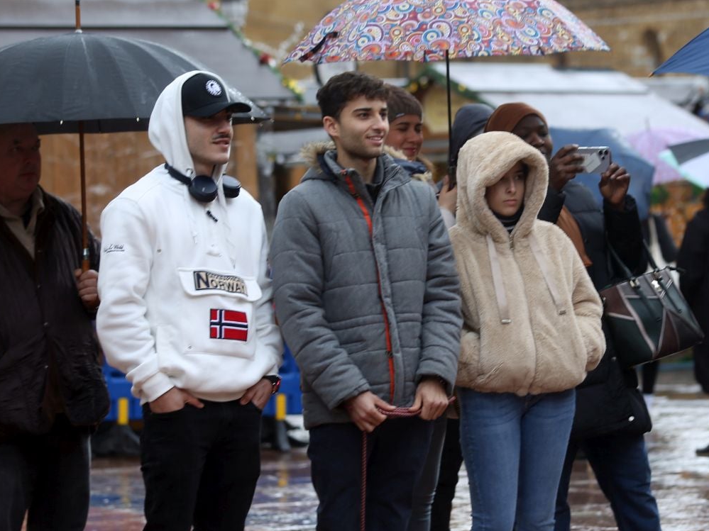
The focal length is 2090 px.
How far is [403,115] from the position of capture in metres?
8.06

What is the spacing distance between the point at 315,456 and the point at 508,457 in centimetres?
66

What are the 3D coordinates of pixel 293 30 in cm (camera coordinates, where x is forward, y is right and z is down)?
(4442, -129, -499)

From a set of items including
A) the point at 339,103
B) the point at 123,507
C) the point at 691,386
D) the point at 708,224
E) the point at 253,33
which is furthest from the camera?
the point at 253,33

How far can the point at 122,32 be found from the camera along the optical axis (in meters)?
16.5

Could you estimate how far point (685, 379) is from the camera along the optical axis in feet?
75.6

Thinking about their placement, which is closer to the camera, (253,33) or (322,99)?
(322,99)

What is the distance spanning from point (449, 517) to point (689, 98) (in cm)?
2382

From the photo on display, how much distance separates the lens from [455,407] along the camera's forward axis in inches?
273

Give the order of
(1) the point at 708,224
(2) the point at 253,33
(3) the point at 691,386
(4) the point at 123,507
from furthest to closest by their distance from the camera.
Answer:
(2) the point at 253,33 → (3) the point at 691,386 → (1) the point at 708,224 → (4) the point at 123,507

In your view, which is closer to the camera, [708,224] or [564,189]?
[564,189]

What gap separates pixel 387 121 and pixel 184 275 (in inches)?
34.8

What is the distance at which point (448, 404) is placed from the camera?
21.3 ft

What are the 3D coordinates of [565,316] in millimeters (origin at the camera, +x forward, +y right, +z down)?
(6739, 685, 165)

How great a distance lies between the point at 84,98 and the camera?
6.95 metres

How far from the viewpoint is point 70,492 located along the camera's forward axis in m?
7.51

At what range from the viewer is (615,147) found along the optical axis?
51.8 ft

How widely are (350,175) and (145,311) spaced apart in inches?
30.0

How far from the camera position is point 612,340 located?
7.43 metres

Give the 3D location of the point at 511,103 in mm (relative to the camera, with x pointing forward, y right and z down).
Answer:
(7071, 532, -549)

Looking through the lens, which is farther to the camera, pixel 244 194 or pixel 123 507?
pixel 123 507

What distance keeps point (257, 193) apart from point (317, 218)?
41.3ft

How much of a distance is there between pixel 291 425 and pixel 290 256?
32.8 ft
